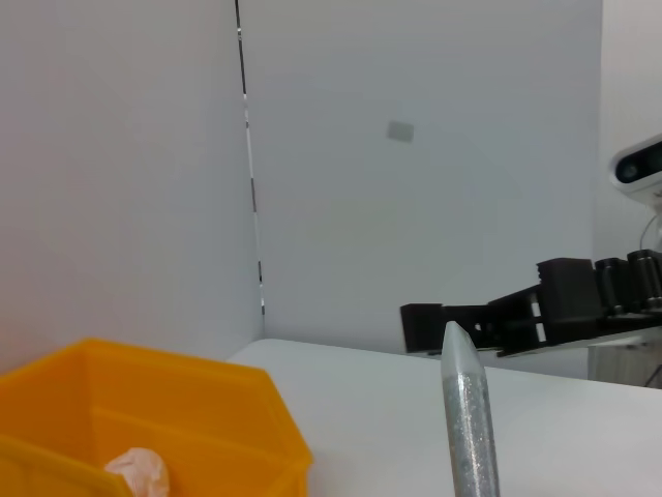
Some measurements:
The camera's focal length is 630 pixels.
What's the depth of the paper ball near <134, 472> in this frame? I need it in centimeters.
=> I'd say 46.0 cm.
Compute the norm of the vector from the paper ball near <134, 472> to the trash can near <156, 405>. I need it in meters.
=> It comes to 0.052 m.
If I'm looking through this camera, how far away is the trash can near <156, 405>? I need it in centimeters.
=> Somewhere near 49.1 cm.
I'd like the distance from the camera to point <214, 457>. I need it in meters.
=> 0.471 m or so.
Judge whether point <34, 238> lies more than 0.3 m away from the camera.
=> Yes
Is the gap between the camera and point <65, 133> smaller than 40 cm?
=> No
